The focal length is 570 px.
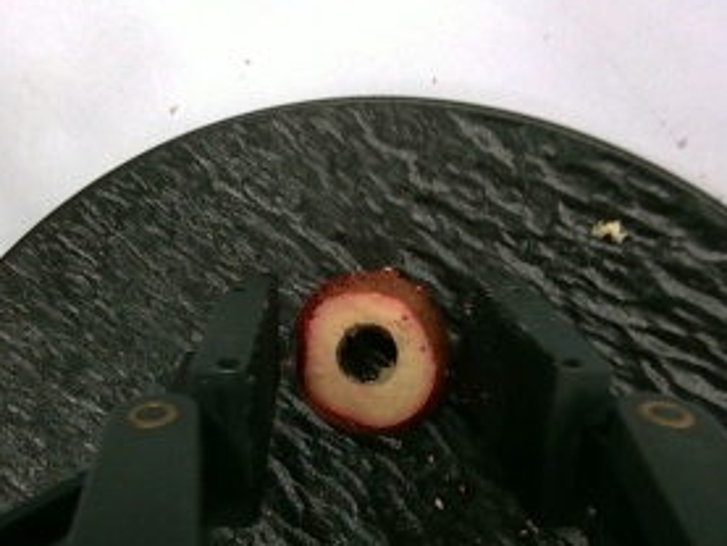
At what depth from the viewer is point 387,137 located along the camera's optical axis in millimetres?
119

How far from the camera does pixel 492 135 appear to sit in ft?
0.379

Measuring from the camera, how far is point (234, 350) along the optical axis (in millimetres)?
75

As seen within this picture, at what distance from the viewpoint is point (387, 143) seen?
0.390ft

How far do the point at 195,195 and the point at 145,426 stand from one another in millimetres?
70

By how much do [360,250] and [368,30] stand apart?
65 millimetres

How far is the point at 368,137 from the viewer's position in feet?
0.391

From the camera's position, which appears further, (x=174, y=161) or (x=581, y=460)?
(x=174, y=161)

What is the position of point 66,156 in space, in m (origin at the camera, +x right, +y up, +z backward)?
(-0.082, 0.032, -0.151)

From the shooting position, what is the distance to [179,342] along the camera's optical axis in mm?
122

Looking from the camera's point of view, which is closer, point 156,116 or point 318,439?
point 318,439

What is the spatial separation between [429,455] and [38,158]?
129 mm

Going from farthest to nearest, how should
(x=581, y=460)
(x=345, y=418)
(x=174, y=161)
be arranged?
1. (x=174, y=161)
2. (x=345, y=418)
3. (x=581, y=460)

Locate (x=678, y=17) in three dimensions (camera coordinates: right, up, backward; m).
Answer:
(0.074, 0.061, -0.140)

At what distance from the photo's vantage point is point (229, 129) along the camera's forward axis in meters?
0.121

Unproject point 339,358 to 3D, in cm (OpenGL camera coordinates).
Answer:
(-0.4, -1.5, -10.2)

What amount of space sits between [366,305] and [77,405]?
7.0 cm

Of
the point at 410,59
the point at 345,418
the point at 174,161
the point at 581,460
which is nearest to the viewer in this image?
the point at 581,460

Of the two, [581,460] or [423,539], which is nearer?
[581,460]

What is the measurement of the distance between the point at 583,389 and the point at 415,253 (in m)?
0.055

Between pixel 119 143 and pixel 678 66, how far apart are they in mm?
140

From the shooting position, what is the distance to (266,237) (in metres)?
0.122

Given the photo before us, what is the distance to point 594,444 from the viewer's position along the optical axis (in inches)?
2.72
